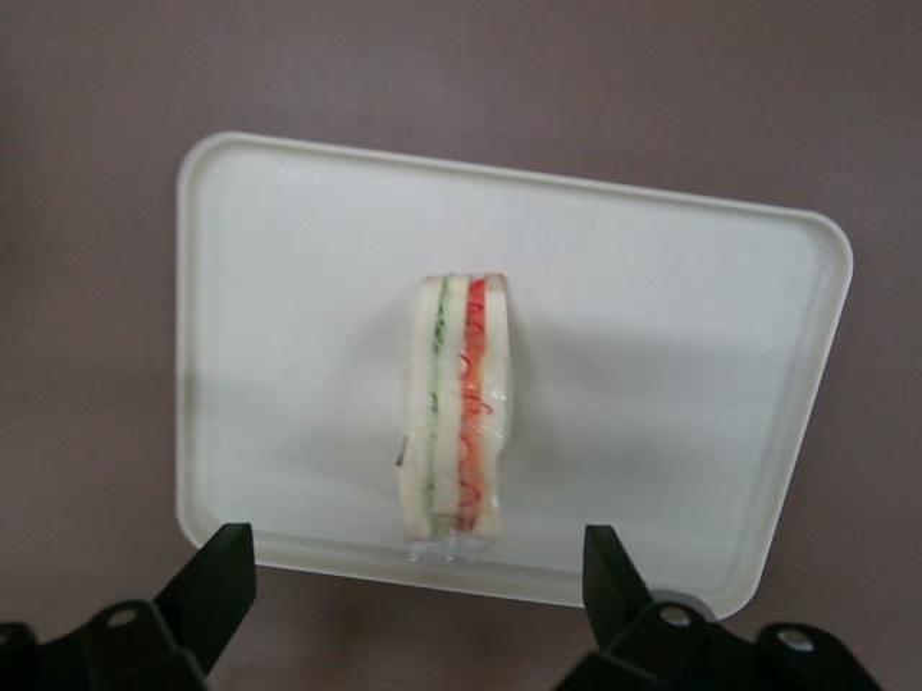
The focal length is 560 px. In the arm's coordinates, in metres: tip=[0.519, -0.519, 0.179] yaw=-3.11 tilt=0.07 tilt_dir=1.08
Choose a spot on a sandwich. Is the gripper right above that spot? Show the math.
Sandwich: pixel (461, 411)
Spot straight below the gripper: (447, 401)
Gap right in the picture ≈ 0.007 m
Gap up in the picture ≈ -0.004 m
Picture right, in the arm's axes = (cos(yaw), sin(yaw)) = (cos(-3.11), sin(-3.11)) = (-1.000, -0.032)
Picture up, in the arm's axes = (-sin(yaw), cos(yaw)) = (0.032, -1.000)
Move = gap right * picture right + gap up * picture up = 0.007 * (-1.000, -0.032) + (-0.004) * (0.032, -1.000) = (-0.007, 0.004) m
Target = tip + move = (0.519, -0.519) + (-0.007, 0.004) = (0.512, -0.515) m
Distance to move = sqrt((-0.007)^2 + 0.004^2) = 0.008 m
Lined up (within 0.02 m)? 0.008 < 0.02, so yes
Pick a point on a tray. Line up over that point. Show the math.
Tray: pixel (676, 346)
Spot straight below the gripper: (447, 401)
Gap right in the picture ≈ 0.132 m
Gap up in the picture ≈ 0.018 m
Picture right, in the arm's axes = (cos(yaw), sin(yaw)) = (cos(-3.11), sin(-3.11)) = (-1.000, -0.032)
Picture up, in the arm's axes = (-sin(yaw), cos(yaw)) = (0.032, -1.000)
Move = gap right * picture right + gap up * picture up = 0.132 * (-1.000, -0.032) + 0.018 * (0.032, -1.000) = (-0.131, -0.022) m
Target = tip + move = (0.519, -0.519) + (-0.131, -0.022) = (0.388, -0.541) m
Distance to move = sqrt((-0.131)^2 + (-0.022)^2) = 0.133 m
Lined up to begin with (within 0.02 m)? 0.133 >= 0.02, so no
